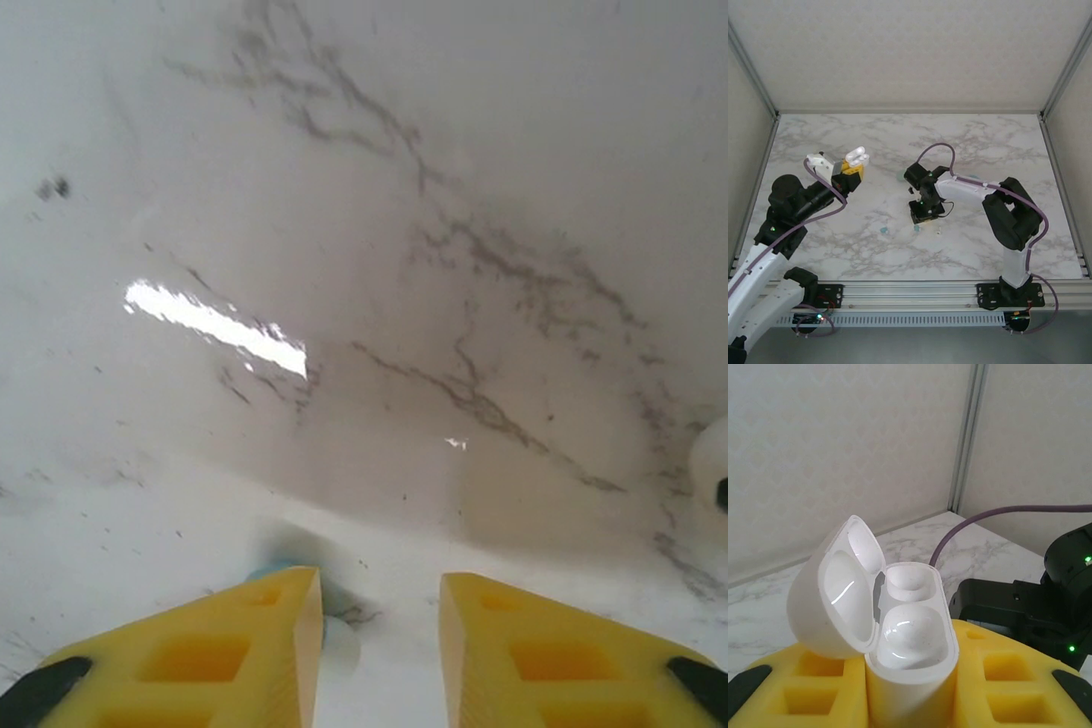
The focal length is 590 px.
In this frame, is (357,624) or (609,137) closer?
(609,137)

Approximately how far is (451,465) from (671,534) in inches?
1.43

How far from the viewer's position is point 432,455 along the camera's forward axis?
0.315ft

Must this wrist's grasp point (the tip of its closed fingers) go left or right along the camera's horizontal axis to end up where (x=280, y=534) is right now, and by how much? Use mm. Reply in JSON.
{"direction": "left", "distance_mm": 19}

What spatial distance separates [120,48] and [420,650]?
11.3 centimetres

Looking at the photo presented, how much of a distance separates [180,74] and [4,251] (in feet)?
0.143

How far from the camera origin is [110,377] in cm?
10.4

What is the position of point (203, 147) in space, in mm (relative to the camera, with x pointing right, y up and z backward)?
(-22, 30, -83)

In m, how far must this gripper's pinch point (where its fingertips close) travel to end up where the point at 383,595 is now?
0.019

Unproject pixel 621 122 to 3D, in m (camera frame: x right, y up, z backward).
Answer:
(0.031, 0.029, -0.070)

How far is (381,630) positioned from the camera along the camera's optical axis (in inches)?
4.54

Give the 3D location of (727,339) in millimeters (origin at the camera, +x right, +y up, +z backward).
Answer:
(49, 3, -78)

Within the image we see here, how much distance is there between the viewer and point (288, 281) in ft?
0.291

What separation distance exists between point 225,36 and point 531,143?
0.042 m

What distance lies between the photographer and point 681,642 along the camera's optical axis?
0.100m

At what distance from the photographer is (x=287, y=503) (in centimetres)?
10.7

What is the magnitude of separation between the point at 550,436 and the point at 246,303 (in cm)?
5.1

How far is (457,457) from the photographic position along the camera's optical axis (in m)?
0.095

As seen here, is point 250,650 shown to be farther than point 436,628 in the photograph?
No

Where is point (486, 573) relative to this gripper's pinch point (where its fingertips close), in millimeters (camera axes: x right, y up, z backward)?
(18, -1, -10)

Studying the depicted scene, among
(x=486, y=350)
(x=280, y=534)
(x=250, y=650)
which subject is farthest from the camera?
(x=280, y=534)

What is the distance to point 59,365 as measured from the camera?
10.5 centimetres

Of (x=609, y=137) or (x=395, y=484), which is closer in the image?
(x=609, y=137)

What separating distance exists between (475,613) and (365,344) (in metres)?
0.040

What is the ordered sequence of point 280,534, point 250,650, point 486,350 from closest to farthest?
point 250,650, point 486,350, point 280,534

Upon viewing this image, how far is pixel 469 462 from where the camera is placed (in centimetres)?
9.5

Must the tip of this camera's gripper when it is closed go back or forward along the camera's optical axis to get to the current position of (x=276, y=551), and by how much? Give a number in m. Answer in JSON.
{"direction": "forward", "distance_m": 0.019}
